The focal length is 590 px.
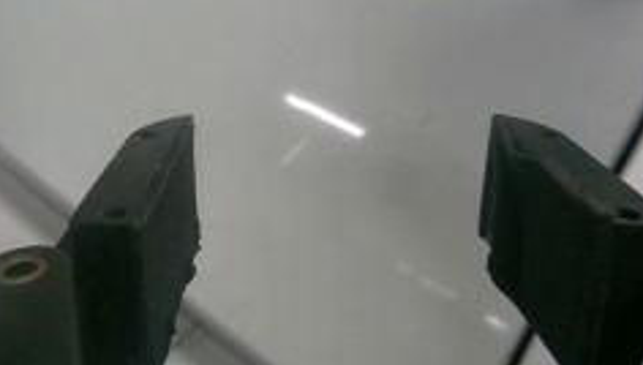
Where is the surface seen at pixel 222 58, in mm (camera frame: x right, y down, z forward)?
(-37, -46, 212)

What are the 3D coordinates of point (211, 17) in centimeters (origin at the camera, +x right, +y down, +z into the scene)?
(-4.1, -6.2, 21.5)

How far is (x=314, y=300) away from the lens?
0.645ft

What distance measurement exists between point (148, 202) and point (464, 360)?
129mm

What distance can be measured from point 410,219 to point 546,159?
0.321 ft

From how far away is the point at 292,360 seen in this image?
0.200 meters

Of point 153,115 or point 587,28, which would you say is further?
point 153,115

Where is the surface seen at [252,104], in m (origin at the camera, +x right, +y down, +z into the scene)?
(-0.025, -0.028, 0.207)

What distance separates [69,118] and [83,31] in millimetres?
38

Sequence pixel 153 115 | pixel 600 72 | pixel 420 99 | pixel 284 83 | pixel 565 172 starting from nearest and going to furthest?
pixel 565 172 < pixel 600 72 < pixel 420 99 < pixel 284 83 < pixel 153 115

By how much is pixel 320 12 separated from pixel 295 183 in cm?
5.8

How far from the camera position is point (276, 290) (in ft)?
0.664

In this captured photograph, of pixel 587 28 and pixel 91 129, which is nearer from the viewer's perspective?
pixel 587 28

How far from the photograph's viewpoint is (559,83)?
0.541 feet

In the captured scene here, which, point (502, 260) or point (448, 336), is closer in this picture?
point (502, 260)

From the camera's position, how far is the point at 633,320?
0.253 feet

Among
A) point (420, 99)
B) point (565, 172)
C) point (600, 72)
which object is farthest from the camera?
point (420, 99)

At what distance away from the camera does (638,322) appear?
0.254 ft

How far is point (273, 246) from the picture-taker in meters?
0.203

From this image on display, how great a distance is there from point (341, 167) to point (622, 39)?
0.287 ft

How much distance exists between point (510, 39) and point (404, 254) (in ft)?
0.232

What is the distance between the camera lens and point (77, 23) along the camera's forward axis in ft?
0.804

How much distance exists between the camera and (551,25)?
0.543 feet
